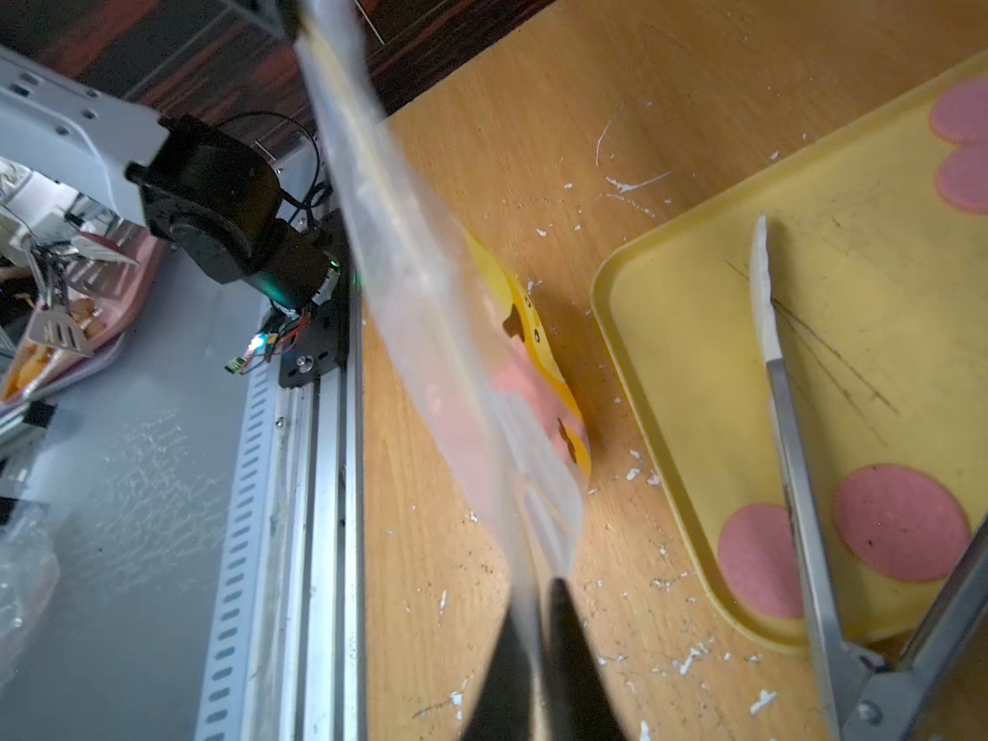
Q: How far does the camera sit from the yellow tray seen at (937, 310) (inches)?
A: 7.7
Q: How far ahead of your fingertips is the round pink cookie seen at (900, 518), counting only the way the gripper faces (inches)?
A: 2.6
Q: In the left-right direction, how far is the round pink cookie seen at (900, 518) from the fingers (inches)? Positive means right.
A: 5.9
